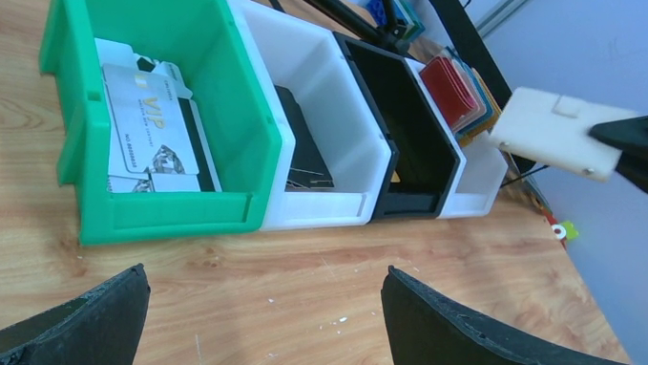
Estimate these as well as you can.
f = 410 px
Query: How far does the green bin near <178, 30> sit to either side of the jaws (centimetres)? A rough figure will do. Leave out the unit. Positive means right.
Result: -7
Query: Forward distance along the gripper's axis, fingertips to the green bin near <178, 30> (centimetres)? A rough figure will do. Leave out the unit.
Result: 24
